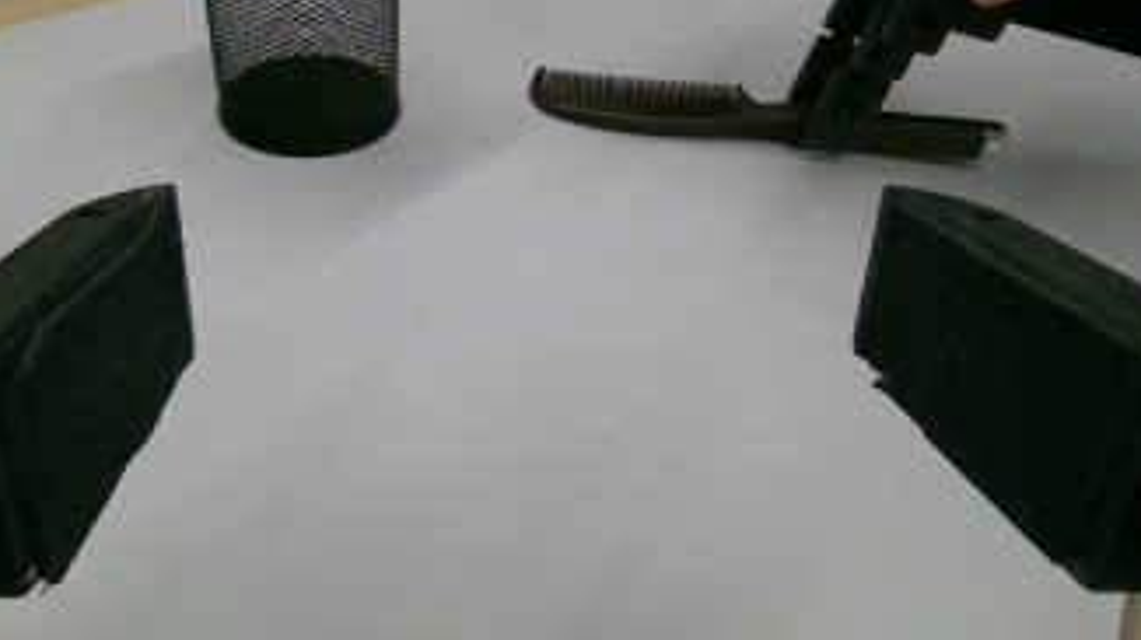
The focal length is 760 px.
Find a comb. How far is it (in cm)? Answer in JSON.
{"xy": [614, 103], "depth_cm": 37.1}
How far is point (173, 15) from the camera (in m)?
0.426
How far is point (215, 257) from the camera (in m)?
0.274
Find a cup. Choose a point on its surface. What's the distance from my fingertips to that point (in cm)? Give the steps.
Where the fingertips would meet: at (544, 233), depth ~ 11.2 cm
Cup: at (288, 33), depth ~ 29.1 cm
Ahead = object depth - fingertip depth = 29.1 - 11.2 = 17.9 cm
Right of the fingertips ~ -8.2 cm
Down from the fingertips ~ -7.4 cm
Distance = sqrt(ahead**2 + right**2 + down**2) = sqrt(17.9**2 + (-8.2)**2 + (-7.4)**2) = 21.0 cm
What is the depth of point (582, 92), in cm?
37.8
